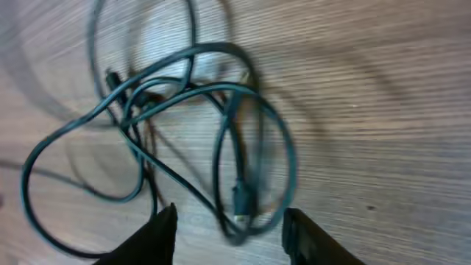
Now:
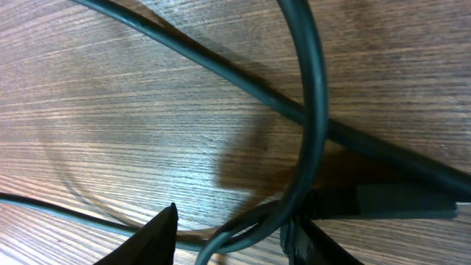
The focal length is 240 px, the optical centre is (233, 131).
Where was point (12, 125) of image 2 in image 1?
[37, 192]
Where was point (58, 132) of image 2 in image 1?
[55, 196]
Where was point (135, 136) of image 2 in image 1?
[81, 201]
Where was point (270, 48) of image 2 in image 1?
[110, 178]
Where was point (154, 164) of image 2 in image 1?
[87, 212]
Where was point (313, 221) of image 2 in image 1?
on the gripper
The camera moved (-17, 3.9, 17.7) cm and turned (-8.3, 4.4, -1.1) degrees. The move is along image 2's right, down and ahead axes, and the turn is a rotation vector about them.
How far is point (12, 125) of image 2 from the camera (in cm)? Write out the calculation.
Same point in image 1: (37, 192)
Lens distortion: small
With the camera's turn undone = (37, 192) rotated by (8.3, -4.4, 1.1) degrees = (9, 155)
Shift in y = 155 - 125 = 30 px
Pixels from centre = 155 - 131 = 24 px
Depth = (focal length * move down - pixels from centre * move ahead) / shift = (240 * 3.9 - 24 * 17.7) / 30 = (936 - 424.8) / 30 = 511.2 / 30 = 17.0 cm
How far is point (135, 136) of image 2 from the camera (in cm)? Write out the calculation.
Same point in image 1: (81, 201)
Lens distortion: small
With the camera's turn undone = (81, 201) rotated by (8.3, -4.4, 1.1) degrees = (58, 164)
Shift in x = 58 - 135 = -77 px
Pixels from centre = 58 - 233 = -175 px
Depth = (focal length * move right - pixels from centre * move ahead) / shift = (240 * (-17) - (-175) * 17.7) / (-77) = (-4080 - (-3097.5)) / (-77) = -982.5 / (-77) = 12.8 cm
